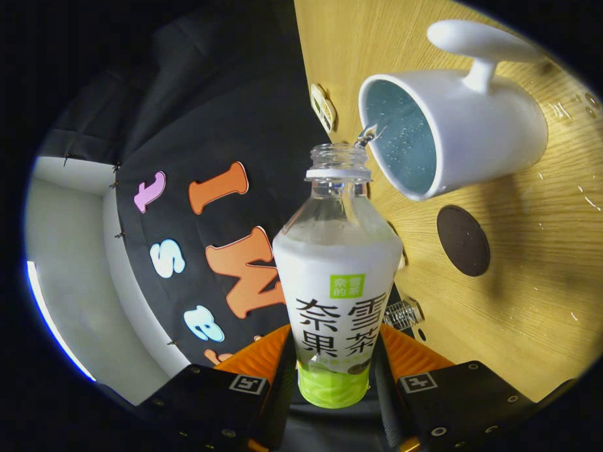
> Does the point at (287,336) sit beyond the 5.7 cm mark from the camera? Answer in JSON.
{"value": true}
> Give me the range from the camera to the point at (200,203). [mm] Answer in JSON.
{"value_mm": 848}
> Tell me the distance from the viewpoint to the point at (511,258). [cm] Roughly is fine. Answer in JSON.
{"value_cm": 12}
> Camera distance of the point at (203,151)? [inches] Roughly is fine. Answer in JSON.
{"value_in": 34}
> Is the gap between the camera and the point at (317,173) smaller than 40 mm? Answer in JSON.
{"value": false}
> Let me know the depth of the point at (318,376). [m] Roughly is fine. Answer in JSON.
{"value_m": 0.10}
